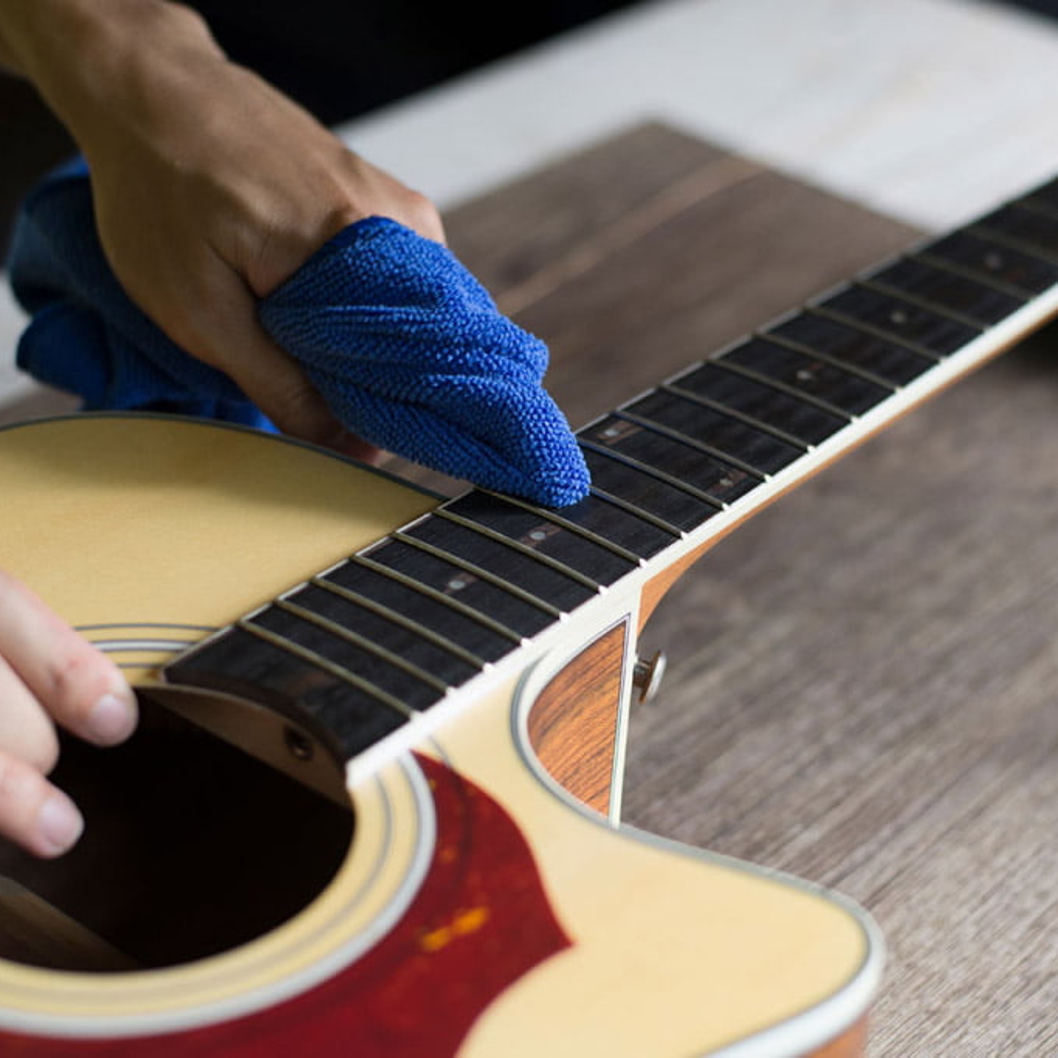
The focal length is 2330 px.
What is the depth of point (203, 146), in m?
0.68
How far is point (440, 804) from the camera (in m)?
0.56
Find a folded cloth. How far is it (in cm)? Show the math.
Position in the image: (340, 335)
Opposite edges: (6, 273), (559, 411)
Size in pixels = √((559 − 6)² + (411 − 273)²) = 570 px
True size ≈ 15.9 cm
Distance from the camera = focal length × true size ÷ size in pixels = 2330 × 15.9 ÷ 570 = 65.0 cm
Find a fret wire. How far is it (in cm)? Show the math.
Position in the image: (324, 665)
Opposite edges: (239, 618), (419, 714)
Size in pixels = √((419 − 239)² + (714 − 618)²) = 204 px
True size ≈ 5.1 cm
Distance from the camera = focal length × true size ÷ size in pixels = 2330 × 5.1 ÷ 204 = 58.2 cm
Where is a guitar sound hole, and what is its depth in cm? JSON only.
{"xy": [140, 858], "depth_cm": 62.7}
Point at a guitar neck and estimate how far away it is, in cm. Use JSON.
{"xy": [697, 456], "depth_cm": 66.6}
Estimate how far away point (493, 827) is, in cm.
55.2
